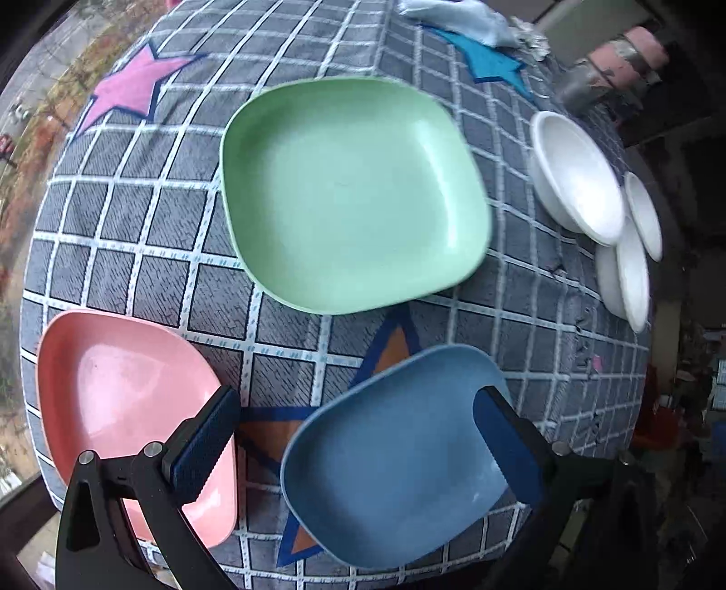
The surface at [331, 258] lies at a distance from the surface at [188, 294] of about 9 centimeters.
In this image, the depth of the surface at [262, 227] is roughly 15 centimeters.
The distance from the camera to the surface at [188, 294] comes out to 15 centimeters.
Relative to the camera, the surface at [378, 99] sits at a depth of 16 centimeters.
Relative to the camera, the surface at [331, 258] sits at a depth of 16 centimeters.
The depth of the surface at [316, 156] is 16 centimeters.
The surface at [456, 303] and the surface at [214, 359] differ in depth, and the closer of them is the surface at [214, 359].
